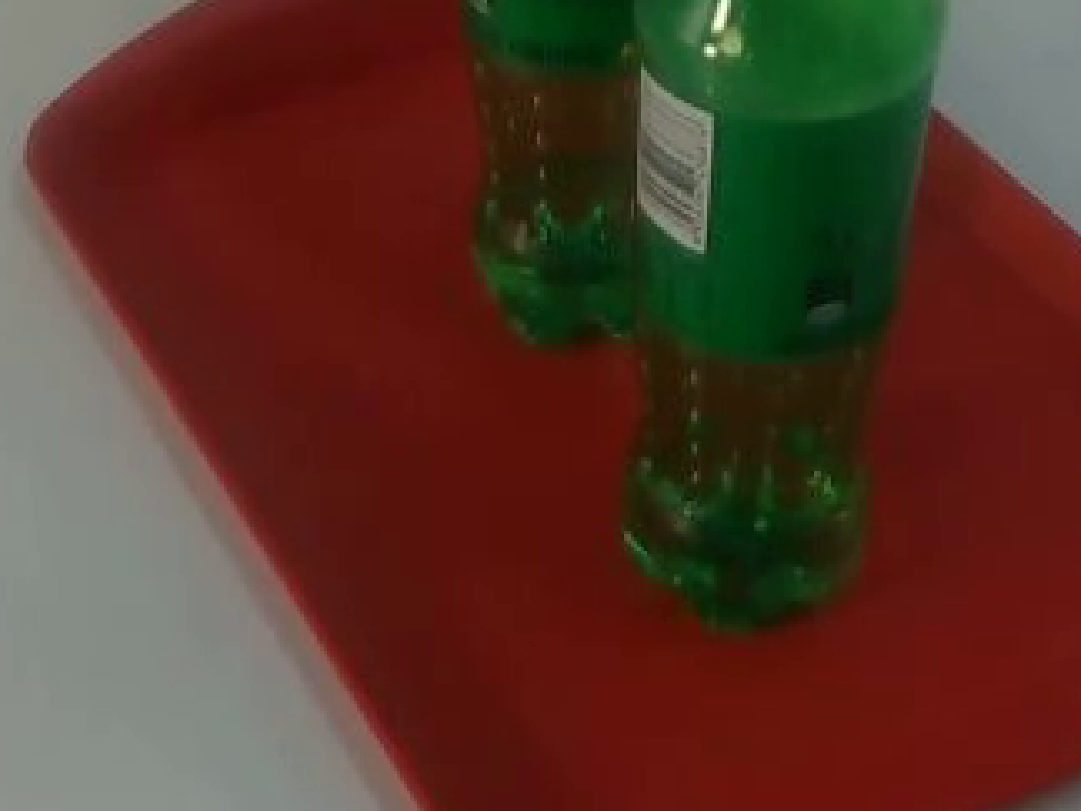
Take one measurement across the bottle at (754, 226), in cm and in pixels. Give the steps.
True span ≈ 5.5 cm
Endpoints: (642, 224), (906, 231)
Span in pixels = √((906 − 642)² + (231 − 224)²) = 264 px
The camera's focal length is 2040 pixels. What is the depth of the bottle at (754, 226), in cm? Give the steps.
Distance = focal length × true span / span in pixels = 2040 × 5.5 / 264 = 42.5 cm
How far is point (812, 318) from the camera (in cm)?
43.5
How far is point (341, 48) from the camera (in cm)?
66.7
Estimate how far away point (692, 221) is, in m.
0.424
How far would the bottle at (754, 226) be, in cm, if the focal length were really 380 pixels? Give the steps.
Distance = focal length × true span / span in pixels = 380 × 5.5 / 264 = 7.9 cm
